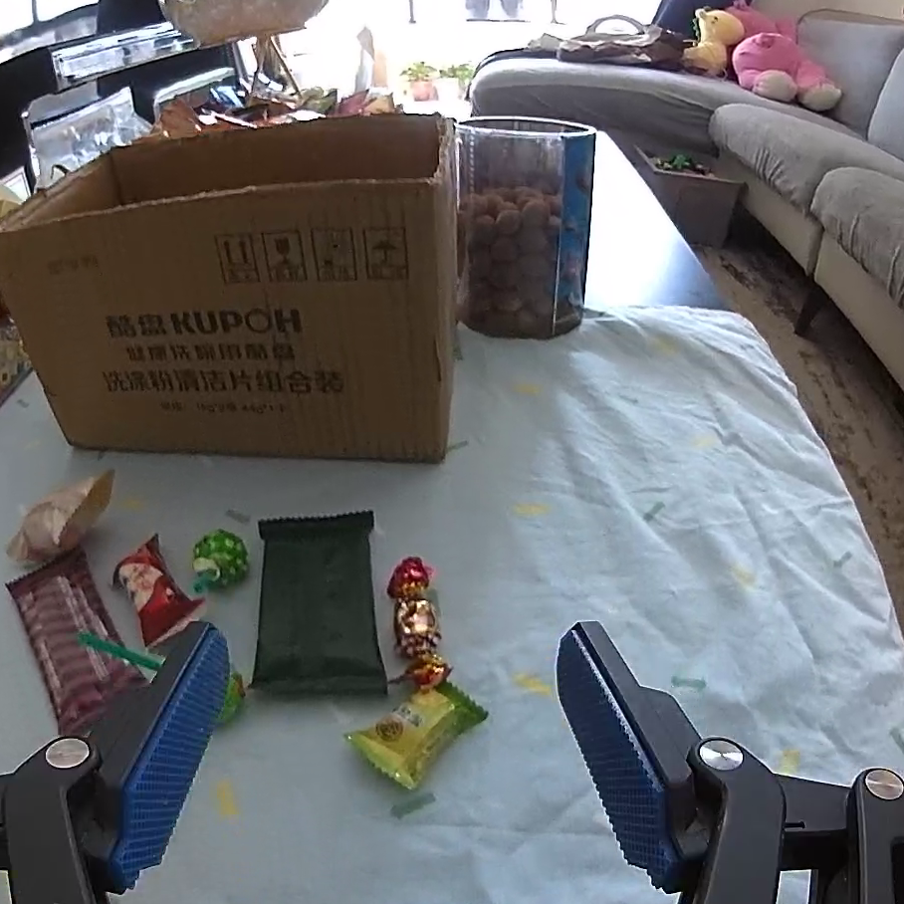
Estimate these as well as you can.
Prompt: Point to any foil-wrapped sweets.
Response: (417, 621)

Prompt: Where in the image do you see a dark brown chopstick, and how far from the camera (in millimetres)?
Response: No dark brown chopstick in view, so I can't say.

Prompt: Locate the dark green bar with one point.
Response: (321, 611)

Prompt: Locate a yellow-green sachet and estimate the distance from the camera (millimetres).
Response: (417, 731), 197 mm

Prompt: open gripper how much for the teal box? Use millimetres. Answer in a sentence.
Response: I don't see any teal box in this image.

